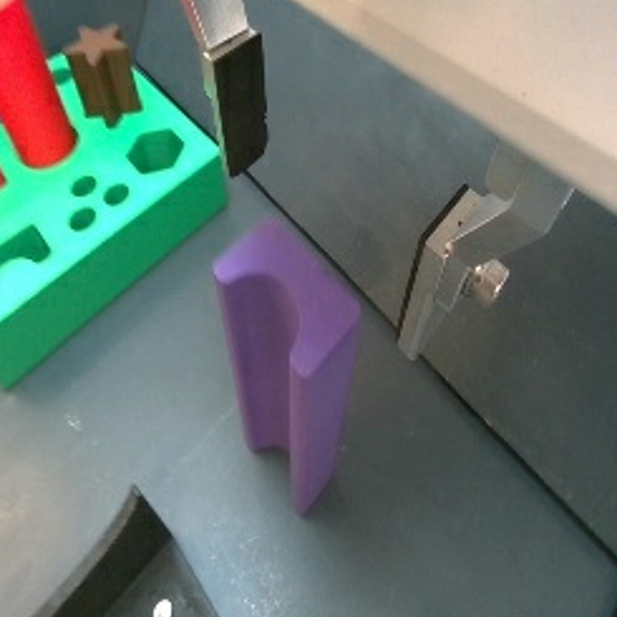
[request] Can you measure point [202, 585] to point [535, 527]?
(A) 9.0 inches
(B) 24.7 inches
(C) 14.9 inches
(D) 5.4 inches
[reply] (A) 9.0 inches
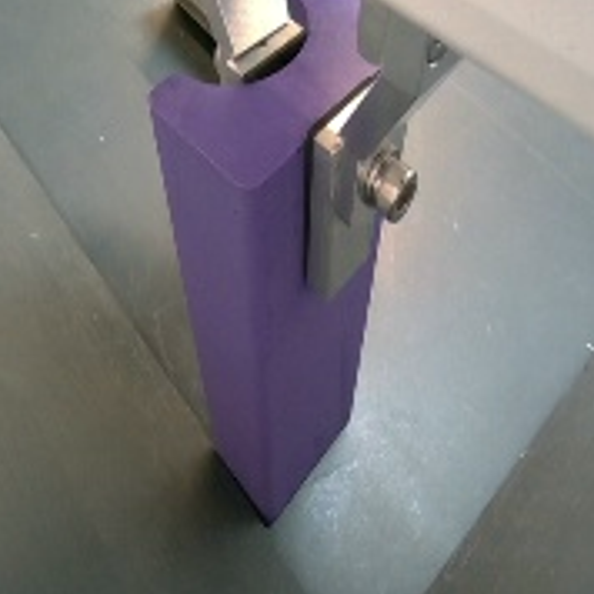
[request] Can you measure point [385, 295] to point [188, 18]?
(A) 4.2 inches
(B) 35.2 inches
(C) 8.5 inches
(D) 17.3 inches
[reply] (C) 8.5 inches
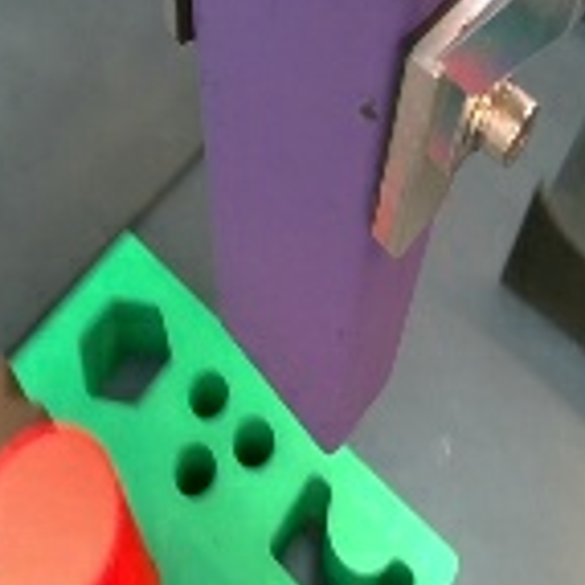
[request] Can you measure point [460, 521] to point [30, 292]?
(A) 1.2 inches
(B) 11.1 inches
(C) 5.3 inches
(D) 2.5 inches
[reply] (B) 11.1 inches
